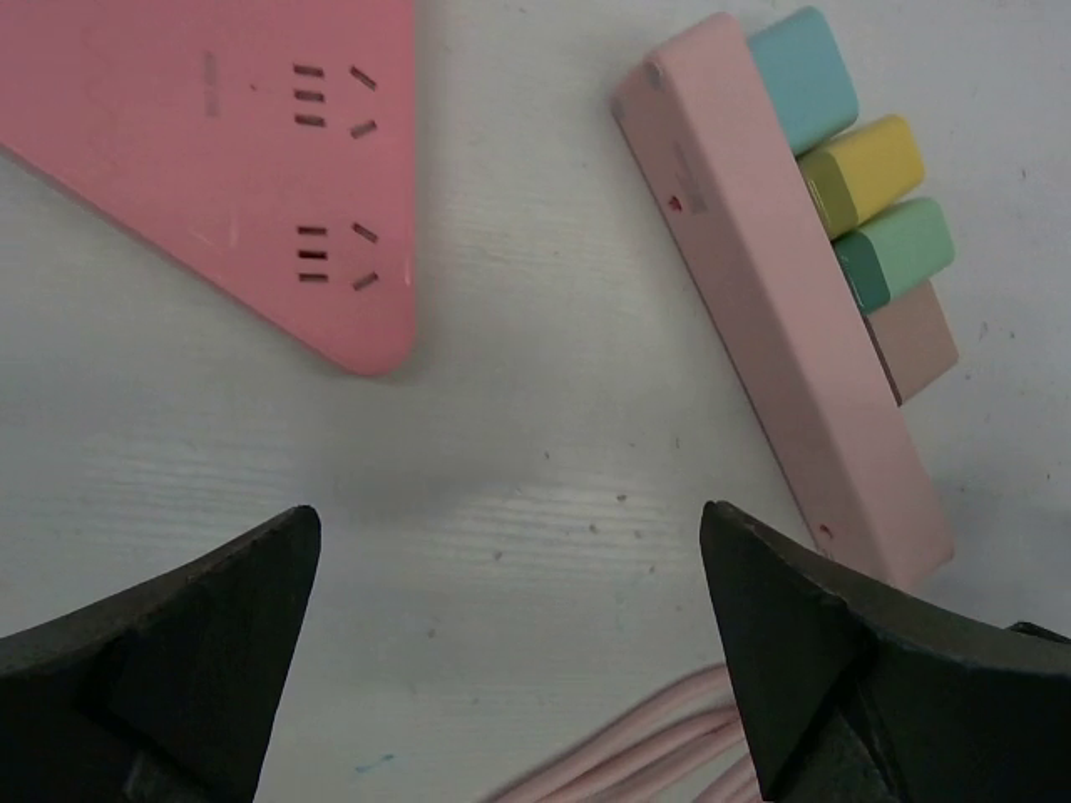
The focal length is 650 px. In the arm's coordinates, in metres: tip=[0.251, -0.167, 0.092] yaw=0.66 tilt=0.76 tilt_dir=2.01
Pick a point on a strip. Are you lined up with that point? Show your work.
Strip: pixel (787, 320)
Spot straight below the gripper: (471, 451)
Error right in the image ≈ 0.093 m
Error up in the image ≈ 0.045 m
Image right, in the arm's axes = (cos(yaw), sin(yaw)) = (cos(0.66), sin(0.66)) = (0.790, 0.613)
Image up, in the arm's axes = (-sin(yaw), cos(yaw)) = (-0.613, 0.790)
Move = error right × image right + error up × image up = 0.093 × (0.790, 0.613) + 0.045 × (-0.613, 0.790) = (0.046, 0.093) m
Goal = tip + move = (0.251, -0.167) + (0.046, 0.093) = (0.297, -0.074) m
Length of the move = √(0.046² + 0.093²) = 0.104 m
Lined up (within 0.02 m)? 0.104 ≥ 0.02, so no
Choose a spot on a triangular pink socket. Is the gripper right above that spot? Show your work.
Triangular pink socket: pixel (253, 151)
Spot straight below the gripper: (471, 451)
Error right in the image ≈ -0.061 m
Error up in the image ≈ 0.088 m
Image right, in the arm's axes = (cos(yaw), sin(yaw)) = (cos(0.66), sin(0.66)) = (0.790, 0.613)
Image up, in the arm's axes = (-sin(yaw), cos(yaw)) = (-0.613, 0.790)
Move = error right × image right + error up × image up = -0.061 × (0.790, 0.613) + 0.088 × (-0.613, 0.790) = (-0.102, 0.032) m
Goal = tip + move = (0.251, -0.167) + (-0.102, 0.032) = (0.149, -0.135) m
Length of the move = √((-0.102)² + 0.032²) = 0.107 m
Lined up (within 0.02 m)? 0.107 ≥ 0.02, so no
